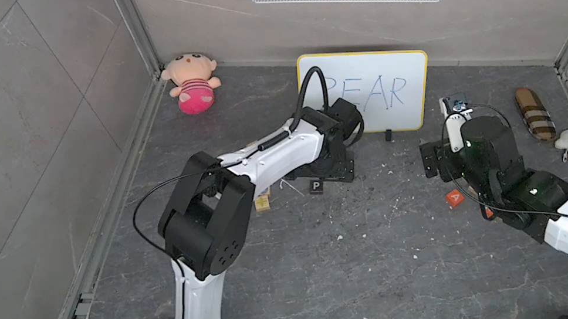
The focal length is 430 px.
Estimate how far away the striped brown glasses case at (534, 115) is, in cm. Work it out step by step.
True size ≈ 16.7 cm
Edge pixels: (518, 88), (550, 142)
Size in pixels = √((550 - 518)² + (142 - 88)²) = 63 px
Distance = focal length × true size / size in pixels = 430 × 16.7 / 63 = 114.0 cm
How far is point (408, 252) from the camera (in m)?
0.892
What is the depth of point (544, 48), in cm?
124.2
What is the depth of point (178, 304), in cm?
59.6
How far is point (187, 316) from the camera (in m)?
0.590
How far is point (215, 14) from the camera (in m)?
1.128
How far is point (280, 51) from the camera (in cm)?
124.4
